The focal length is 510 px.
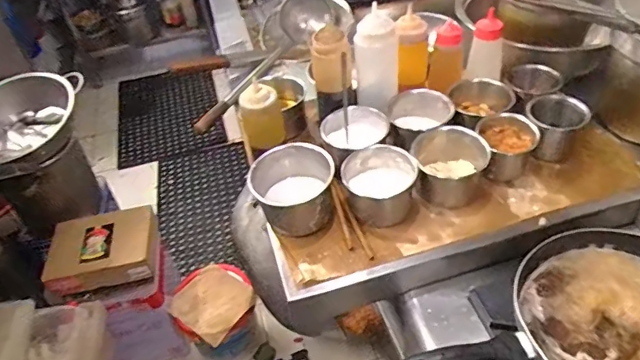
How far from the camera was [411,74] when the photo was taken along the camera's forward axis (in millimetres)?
980

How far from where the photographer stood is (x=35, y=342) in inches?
44.66

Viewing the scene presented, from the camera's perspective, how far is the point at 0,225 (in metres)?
1.51

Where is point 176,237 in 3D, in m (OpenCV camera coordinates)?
(-0.545, 0.218, 1.922)

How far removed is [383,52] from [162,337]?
1041 millimetres

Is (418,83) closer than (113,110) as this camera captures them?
Yes

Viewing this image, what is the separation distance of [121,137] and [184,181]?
43.7cm

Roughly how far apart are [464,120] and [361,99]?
0.661 ft

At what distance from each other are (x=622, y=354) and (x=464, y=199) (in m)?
0.31

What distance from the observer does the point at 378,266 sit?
0.79 meters

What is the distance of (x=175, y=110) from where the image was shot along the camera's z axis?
2.39 metres

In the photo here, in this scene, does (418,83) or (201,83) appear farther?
(201,83)

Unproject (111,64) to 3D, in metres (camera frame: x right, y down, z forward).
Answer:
(-1.091, -0.605, 2.643)

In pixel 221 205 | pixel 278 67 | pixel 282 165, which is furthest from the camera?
pixel 221 205

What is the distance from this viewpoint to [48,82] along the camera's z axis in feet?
4.47

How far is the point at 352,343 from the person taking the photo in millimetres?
1521

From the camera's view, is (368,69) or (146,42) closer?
(368,69)

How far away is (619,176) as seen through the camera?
2.906 ft

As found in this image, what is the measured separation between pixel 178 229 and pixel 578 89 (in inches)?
57.71

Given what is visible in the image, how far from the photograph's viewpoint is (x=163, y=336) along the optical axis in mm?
1455

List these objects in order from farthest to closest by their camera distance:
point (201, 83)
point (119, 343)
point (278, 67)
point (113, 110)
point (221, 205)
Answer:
point (201, 83) → point (113, 110) → point (221, 205) → point (119, 343) → point (278, 67)

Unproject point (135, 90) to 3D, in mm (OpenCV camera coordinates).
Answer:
(-871, -420, 2380)

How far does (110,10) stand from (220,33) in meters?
1.25
